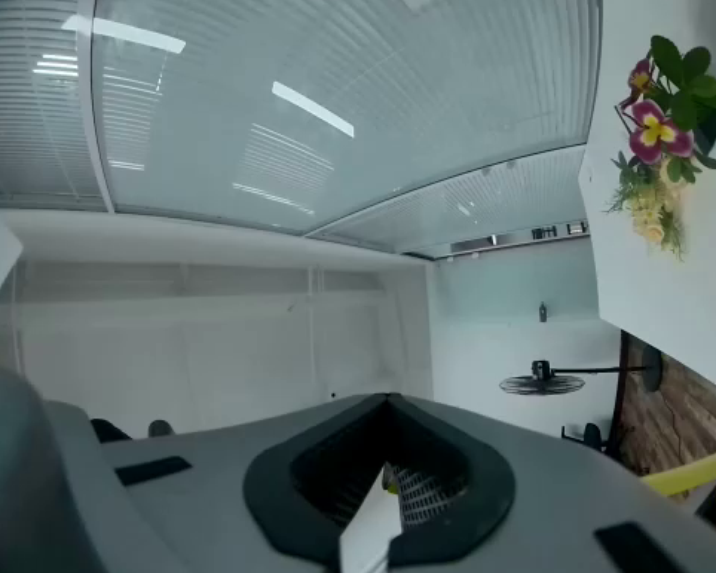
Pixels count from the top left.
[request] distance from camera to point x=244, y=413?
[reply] 204.3 centimetres
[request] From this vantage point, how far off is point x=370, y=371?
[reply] 345.4 centimetres
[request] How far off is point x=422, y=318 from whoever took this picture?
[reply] 311.2 centimetres
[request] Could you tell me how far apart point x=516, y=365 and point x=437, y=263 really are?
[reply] 166.1 centimetres
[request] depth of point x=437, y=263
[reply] 292.1 centimetres
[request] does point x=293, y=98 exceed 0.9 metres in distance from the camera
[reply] no
